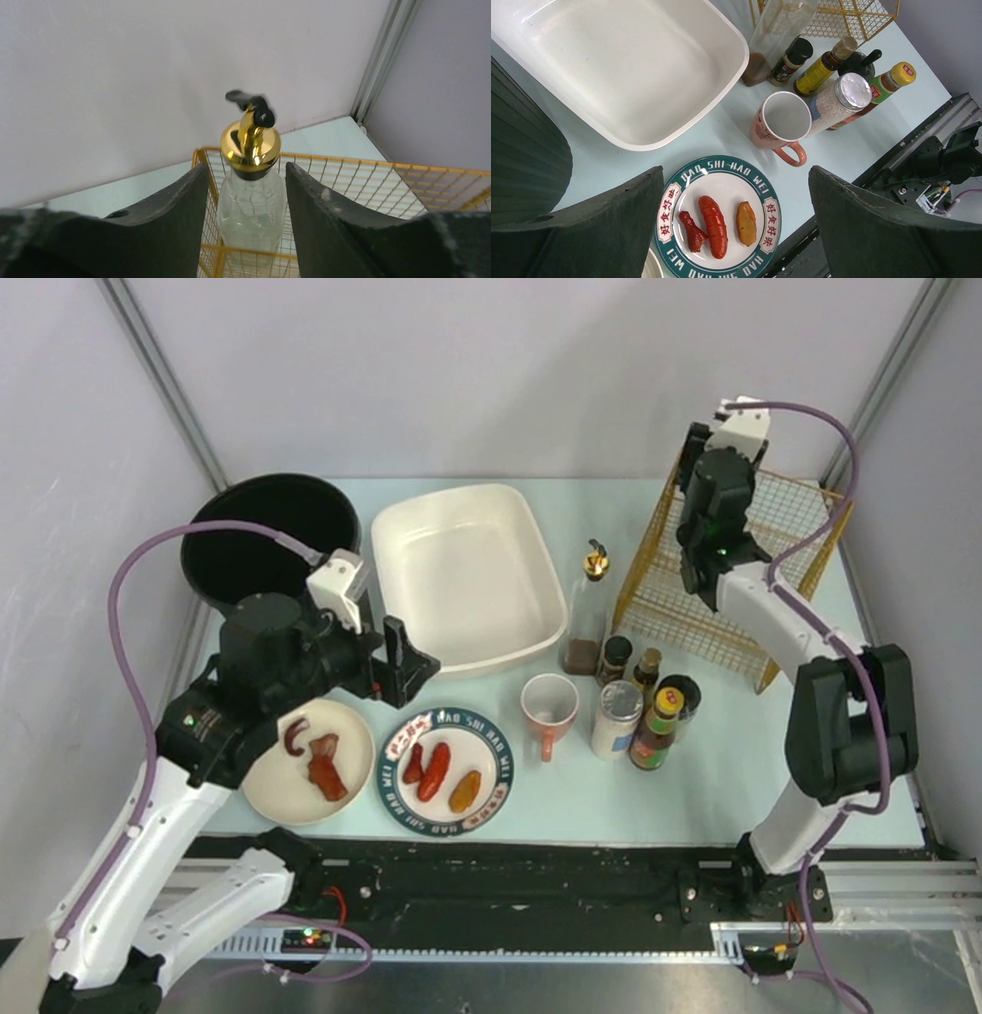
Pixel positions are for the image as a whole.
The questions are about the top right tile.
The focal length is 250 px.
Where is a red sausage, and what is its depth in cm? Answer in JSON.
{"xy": [713, 226], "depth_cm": 36.9}
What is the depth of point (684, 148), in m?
0.423
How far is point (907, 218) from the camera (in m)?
0.069
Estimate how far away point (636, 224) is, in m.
0.109
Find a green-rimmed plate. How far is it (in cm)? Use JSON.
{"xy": [722, 164], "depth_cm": 41.6}
